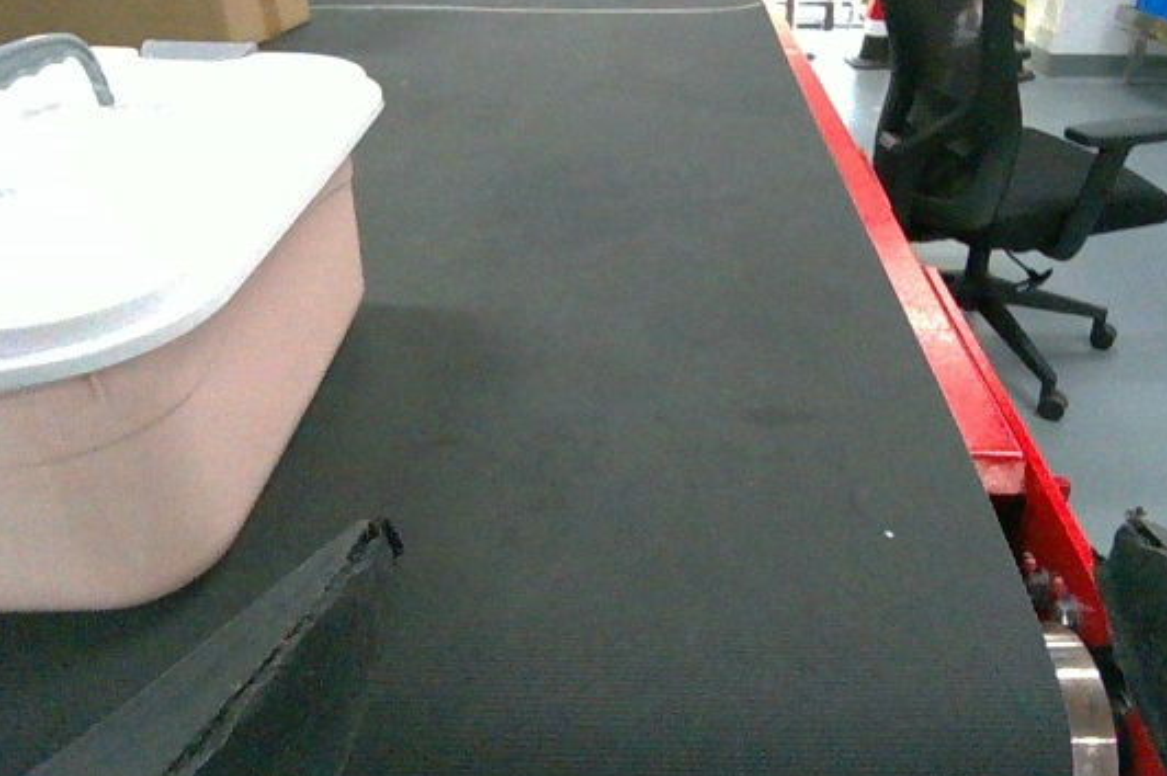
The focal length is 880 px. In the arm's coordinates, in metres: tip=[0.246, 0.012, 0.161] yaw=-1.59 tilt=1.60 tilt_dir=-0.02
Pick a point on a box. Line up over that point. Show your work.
Box: at (145, 419)
Spot straight below the gripper: below the picture
Error right in the picture ≈ -0.197 m
Error up in the picture ≈ 0.184 m
Picture right, in the arm's axes = (cos(yaw), sin(yaw)) = (cos(-1.59), sin(-1.59)) = (-0.019, -1.000)
Picture up, in the arm's axes = (-sin(yaw), cos(yaw)) = (1.000, -0.019)
Move = error right · picture right + error up · picture up = -0.197 · (-0.019, -1.000) + 0.184 · (1.000, -0.019) = (0.188, 0.194) m
Goal = tip + move = (0.246, 0.012) + (0.188, 0.194) = (0.434, 0.206) m
Distance to move = √(0.188² + 0.194²) = 0.270 m
Lined up before the move (within 0.02 m)? 0.270 ≥ 0.02, so no
